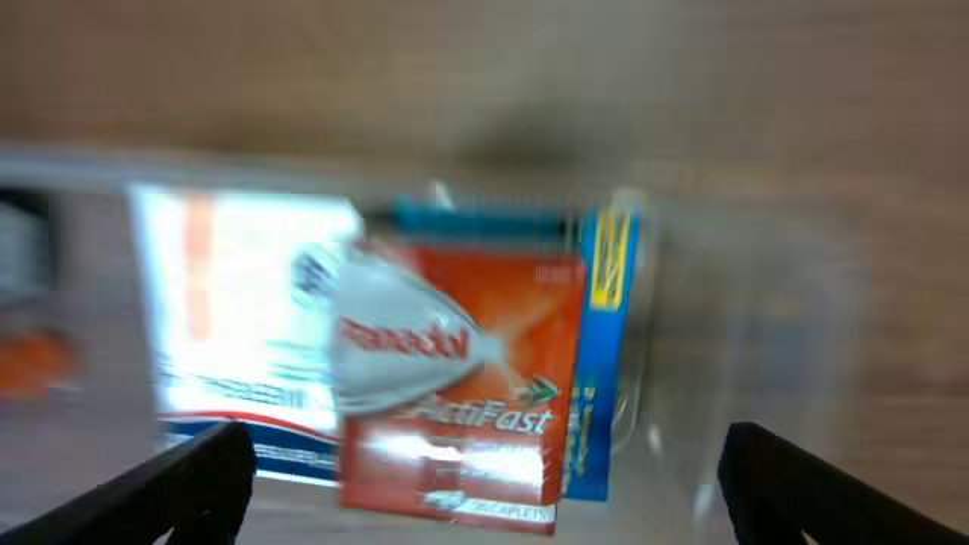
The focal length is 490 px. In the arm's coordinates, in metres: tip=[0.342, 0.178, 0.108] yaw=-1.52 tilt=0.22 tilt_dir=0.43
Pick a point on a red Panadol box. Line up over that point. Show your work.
Red Panadol box: pixel (453, 385)
Where the gripper would land: (493, 358)
Error right in the picture ≈ -0.011 m
Error up in the picture ≈ -0.008 m
Picture right, in the arm's axes = (cos(yaw), sin(yaw)) = (cos(-1.52), sin(-1.52)) = (0.051, -0.999)
Picture up, in the arm's axes = (-sin(yaw), cos(yaw)) = (0.999, 0.051)
Move = error right × picture right + error up × picture up = -0.011 × (0.051, -0.999) + (-0.008) × (0.999, 0.051) = (-0.009, 0.011) m
Target = tip + move = (0.342, 0.178) + (-0.009, 0.011) = (0.333, 0.189) m
Length of the move = √((-0.009)² + 0.011²) = 0.014 m
Lined up to begin with (within 0.02 m)? 0.014 < 0.02, so yes
